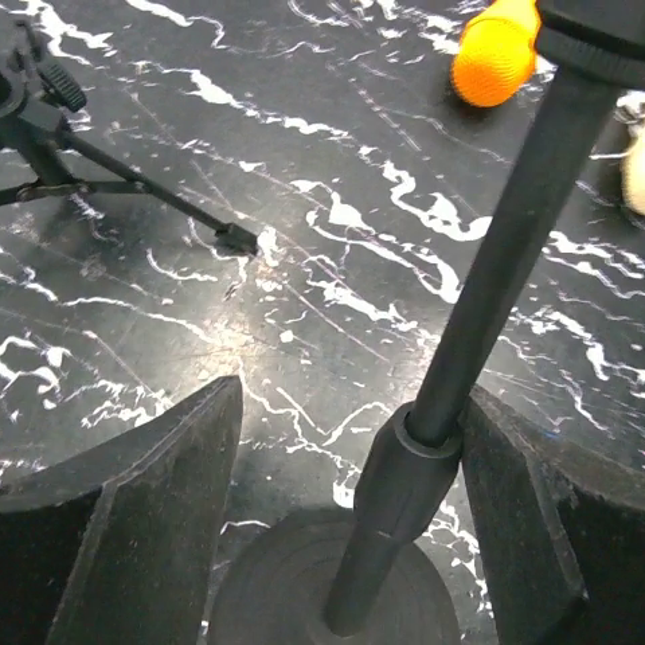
(1) Between the orange microphone near column 495, row 59 and the image centre, which has the larger pixel x-coordinate, the centre or the object?
Solution: the object
(2) To push the orange microphone near column 495, row 59 off the nearer of the photo's left and right edges, which side of it do I poke, left or right?
Solution: left
